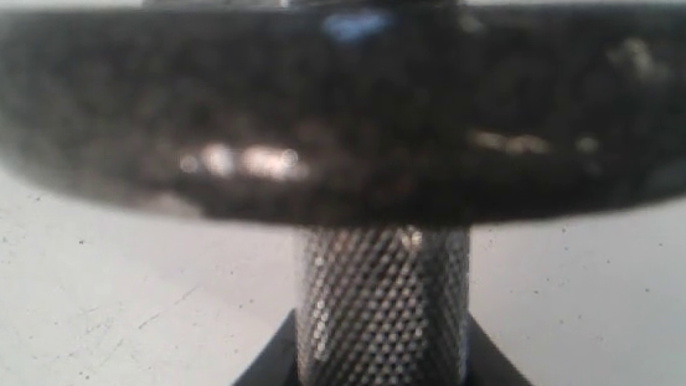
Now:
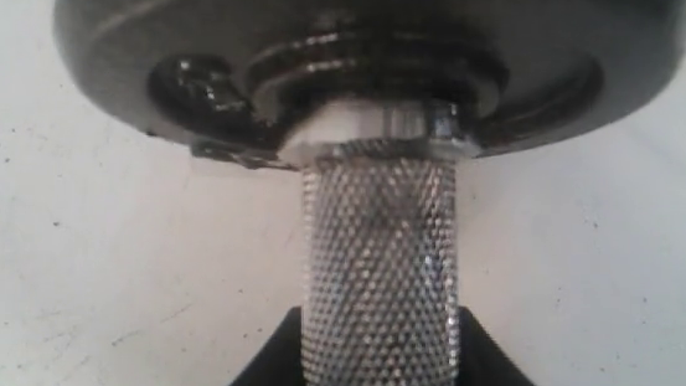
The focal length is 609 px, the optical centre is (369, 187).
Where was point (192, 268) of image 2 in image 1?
[191, 260]
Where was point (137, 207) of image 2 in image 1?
[141, 220]
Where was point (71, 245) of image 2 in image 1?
[96, 256]
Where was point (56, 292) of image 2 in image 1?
[90, 294]
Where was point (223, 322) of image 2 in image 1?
[221, 298]
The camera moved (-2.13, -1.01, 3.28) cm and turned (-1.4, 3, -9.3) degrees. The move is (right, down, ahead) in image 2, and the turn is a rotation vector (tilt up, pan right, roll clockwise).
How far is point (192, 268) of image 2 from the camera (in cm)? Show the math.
Match in image 1: (191, 260)
Lens distortion: small
Without the rotation = (191, 260) rotated by (1.4, -3, 9.3) degrees = (148, 213)
Parallax in y = 213 − 268 = -55 px
Pixels from centre = 213 − 187 = 26 px
Depth = (focal length × move down − pixels from centre × move ahead) ÷ parallax = (609 × (-1.01) − 26 × 3.28) ÷ (-55) = (-615.09 − 85.28) ÷ (-55) = -700.37 ÷ (-55) = 12.7 cm
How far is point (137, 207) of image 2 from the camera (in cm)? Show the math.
Match in image 1: (141, 220)
Lens distortion: small
Without the rotation = (141, 220) rotated by (1.4, -3, 9.3) degrees = (103, 165)
Parallax in y = 165 − 207 = -42 px
Pixels from centre = 165 − 187 = -22 px
Depth = (focal length × move down − pixels from centre × move ahead) ÷ parallax = (609 × (-1.01) − (-22) × 3.28) ÷ (-42) = (-615.09 − (-72.16)) ÷ (-42) = -542.93 ÷ (-42) = 12.9 cm
